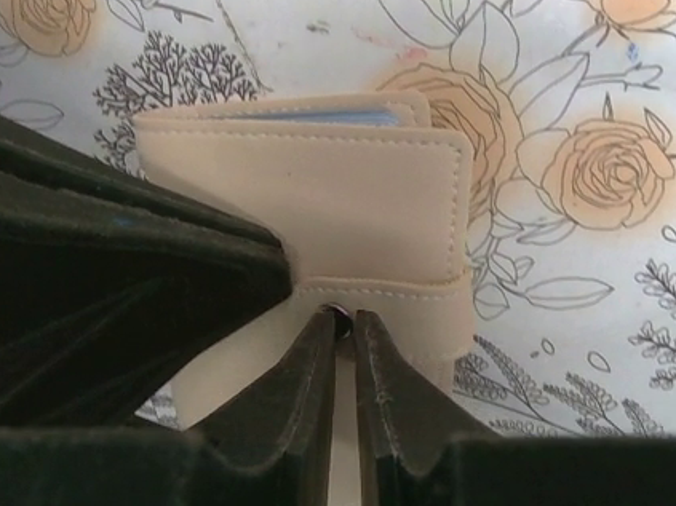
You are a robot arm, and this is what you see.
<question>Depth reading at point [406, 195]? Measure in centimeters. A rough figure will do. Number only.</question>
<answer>14</answer>
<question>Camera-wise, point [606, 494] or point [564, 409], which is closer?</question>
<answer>point [606, 494]</answer>
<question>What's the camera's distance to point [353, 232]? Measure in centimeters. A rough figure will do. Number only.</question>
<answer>15</answer>
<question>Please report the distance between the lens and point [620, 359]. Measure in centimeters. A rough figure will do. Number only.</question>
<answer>16</answer>
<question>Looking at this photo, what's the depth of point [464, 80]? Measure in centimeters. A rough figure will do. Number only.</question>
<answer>14</answer>
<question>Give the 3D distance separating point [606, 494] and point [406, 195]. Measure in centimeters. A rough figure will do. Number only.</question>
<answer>11</answer>
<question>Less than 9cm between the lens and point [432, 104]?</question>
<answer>No</answer>
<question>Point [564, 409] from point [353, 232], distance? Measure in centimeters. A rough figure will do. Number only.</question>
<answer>8</answer>
